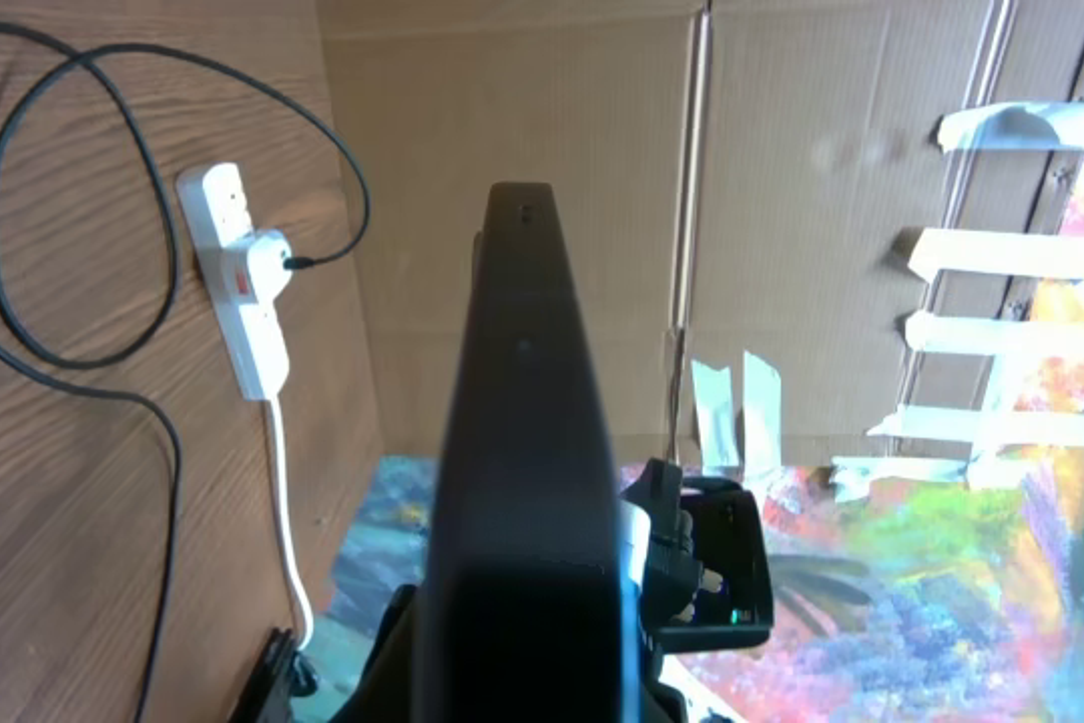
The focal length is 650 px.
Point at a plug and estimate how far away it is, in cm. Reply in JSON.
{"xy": [241, 252], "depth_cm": 49.5}
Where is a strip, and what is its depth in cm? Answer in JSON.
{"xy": [1008, 254], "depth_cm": 77.5}
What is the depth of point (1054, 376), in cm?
83.8
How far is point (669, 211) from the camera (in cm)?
80.2
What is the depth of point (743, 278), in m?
0.829
